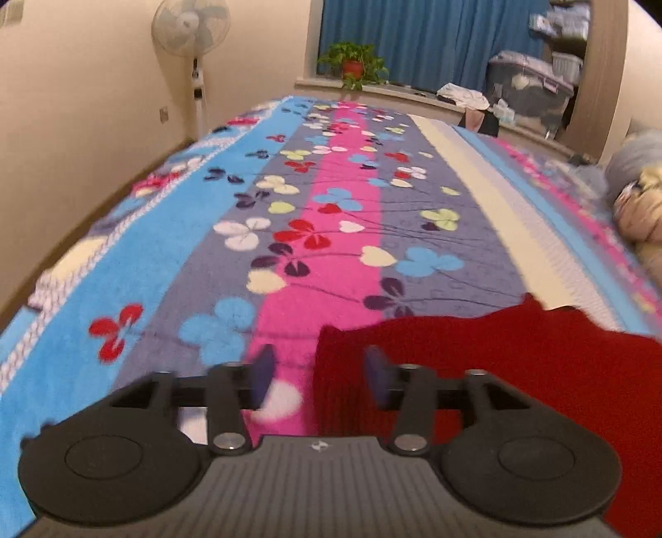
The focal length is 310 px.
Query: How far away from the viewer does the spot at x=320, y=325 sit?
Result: Close to 26.6 cm.
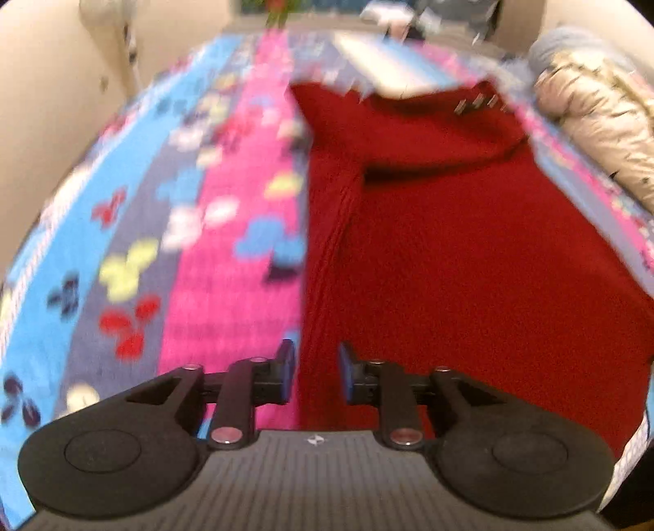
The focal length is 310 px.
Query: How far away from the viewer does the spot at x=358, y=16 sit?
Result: Close to 152.1 cm.
